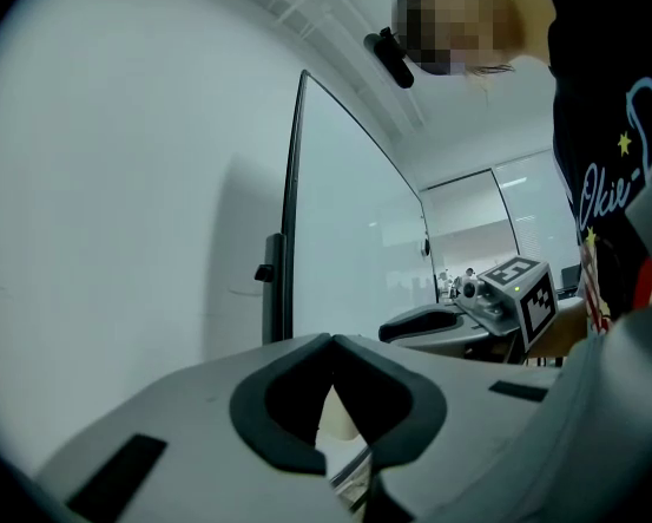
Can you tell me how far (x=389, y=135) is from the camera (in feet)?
7.294

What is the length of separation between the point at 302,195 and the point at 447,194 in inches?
90.11

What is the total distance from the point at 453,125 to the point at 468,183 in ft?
2.891

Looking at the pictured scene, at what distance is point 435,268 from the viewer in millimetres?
1216

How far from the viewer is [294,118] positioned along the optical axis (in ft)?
1.060

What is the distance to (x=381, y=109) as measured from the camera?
1829 mm

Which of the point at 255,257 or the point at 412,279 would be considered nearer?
the point at 255,257

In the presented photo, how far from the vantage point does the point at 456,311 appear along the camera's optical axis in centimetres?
18.1

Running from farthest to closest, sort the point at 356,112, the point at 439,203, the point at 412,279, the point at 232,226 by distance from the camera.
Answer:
the point at 439,203
the point at 356,112
the point at 412,279
the point at 232,226

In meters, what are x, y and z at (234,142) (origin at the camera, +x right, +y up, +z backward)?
(-0.328, 0.410, -0.508)

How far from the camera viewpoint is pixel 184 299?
14.76 inches

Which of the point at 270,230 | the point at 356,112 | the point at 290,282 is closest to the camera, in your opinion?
the point at 290,282

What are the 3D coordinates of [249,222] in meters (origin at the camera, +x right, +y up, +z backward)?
(-0.243, 0.120, -0.530)

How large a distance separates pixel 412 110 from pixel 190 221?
2810mm

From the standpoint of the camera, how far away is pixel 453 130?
166.5cm

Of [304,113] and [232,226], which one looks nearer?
[304,113]

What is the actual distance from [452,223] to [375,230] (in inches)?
76.08

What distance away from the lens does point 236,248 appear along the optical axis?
49.2 cm

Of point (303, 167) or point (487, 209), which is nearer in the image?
point (303, 167)

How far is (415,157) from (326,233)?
2.499 m

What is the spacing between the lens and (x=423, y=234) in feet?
3.452

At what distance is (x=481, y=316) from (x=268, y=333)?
0.251m

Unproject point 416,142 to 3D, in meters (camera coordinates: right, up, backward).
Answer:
(1.279, 1.673, -2.014)
